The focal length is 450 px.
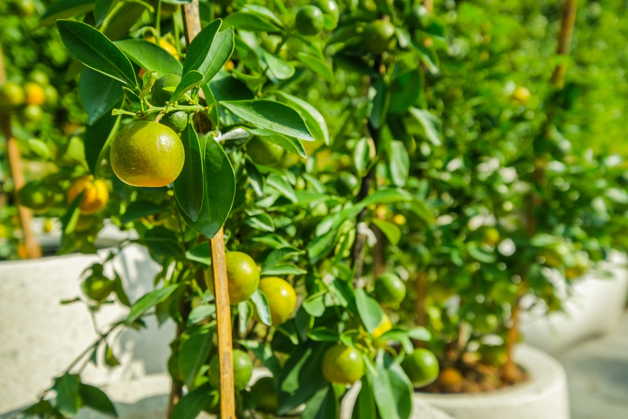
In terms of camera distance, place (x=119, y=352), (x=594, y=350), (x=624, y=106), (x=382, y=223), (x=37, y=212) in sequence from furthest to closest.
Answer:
1. (x=624, y=106)
2. (x=594, y=350)
3. (x=37, y=212)
4. (x=119, y=352)
5. (x=382, y=223)

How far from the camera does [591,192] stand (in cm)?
86

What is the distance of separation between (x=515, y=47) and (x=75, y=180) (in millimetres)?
2492

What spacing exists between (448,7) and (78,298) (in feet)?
3.19

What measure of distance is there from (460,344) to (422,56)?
2.54 ft

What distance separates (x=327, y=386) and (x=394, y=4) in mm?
451

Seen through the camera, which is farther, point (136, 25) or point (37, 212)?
point (37, 212)

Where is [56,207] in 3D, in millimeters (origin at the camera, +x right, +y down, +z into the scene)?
(-341, -2, 603)

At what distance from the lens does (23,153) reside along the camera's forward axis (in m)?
0.71

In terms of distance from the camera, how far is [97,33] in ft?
0.85

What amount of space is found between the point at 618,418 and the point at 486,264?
0.92m

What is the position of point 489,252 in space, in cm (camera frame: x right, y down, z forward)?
(32, 8, 83)

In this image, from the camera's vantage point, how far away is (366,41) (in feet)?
1.70

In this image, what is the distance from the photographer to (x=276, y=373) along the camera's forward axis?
458 mm

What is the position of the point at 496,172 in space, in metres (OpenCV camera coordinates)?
(0.33, -0.07, 0.83)

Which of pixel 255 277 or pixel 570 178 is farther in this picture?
pixel 570 178

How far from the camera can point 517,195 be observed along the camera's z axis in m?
0.92

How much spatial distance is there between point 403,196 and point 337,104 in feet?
3.72

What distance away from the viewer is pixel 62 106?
1.69 m

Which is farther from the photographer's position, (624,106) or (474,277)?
(624,106)

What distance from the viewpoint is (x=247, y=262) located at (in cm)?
36

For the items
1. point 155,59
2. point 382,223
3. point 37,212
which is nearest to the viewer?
point 155,59

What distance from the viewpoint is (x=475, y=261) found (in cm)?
85
